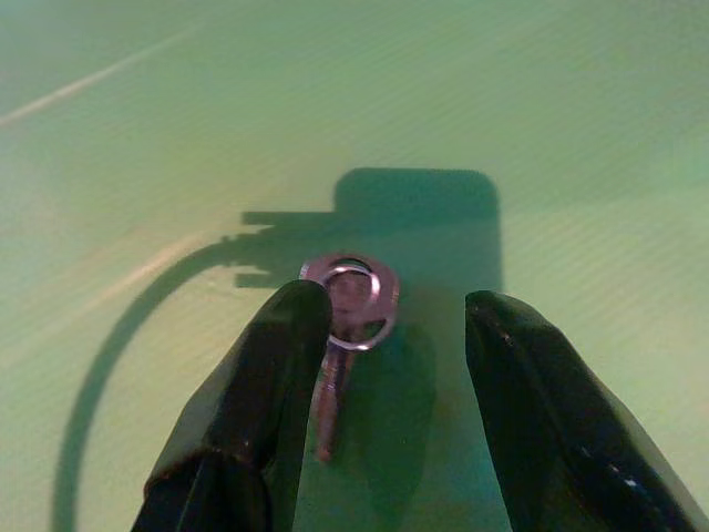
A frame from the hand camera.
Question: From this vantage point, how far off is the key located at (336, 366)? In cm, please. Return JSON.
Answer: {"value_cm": 12.0}

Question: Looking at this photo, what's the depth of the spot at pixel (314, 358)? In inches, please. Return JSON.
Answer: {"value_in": 3.4}

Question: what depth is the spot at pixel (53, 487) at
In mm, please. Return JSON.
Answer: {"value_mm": 114}

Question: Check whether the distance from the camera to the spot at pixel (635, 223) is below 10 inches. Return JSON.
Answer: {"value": true}

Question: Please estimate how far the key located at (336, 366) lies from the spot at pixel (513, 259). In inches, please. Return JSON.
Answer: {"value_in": 2.3}

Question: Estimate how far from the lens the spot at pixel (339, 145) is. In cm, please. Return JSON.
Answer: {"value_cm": 13.9}

